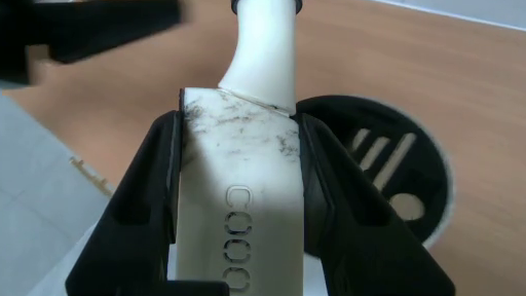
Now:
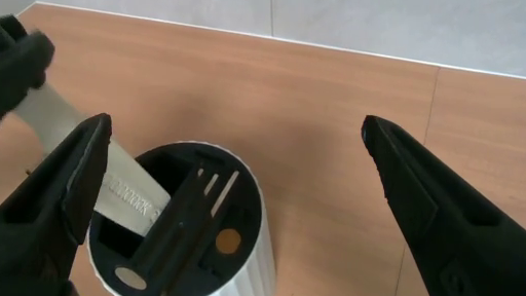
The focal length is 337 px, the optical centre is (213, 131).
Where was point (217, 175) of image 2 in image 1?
[386, 138]
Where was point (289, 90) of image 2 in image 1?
[418, 64]
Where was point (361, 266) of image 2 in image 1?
[505, 268]
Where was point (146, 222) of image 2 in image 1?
hidden
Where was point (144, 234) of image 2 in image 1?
hidden
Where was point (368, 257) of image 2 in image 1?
[516, 260]
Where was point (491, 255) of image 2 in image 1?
on the gripper
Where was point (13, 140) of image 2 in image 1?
[121, 84]
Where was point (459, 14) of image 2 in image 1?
out of view
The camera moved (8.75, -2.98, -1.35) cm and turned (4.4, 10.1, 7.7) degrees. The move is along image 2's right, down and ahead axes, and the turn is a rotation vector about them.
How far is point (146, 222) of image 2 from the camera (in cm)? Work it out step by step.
Match in image 1: hidden, so can't triangulate
Depth by eye ≈ 27.3 cm
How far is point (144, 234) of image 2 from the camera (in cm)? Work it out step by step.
Match in image 1: hidden, so can't triangulate
Depth by eye ≈ 27.2 cm
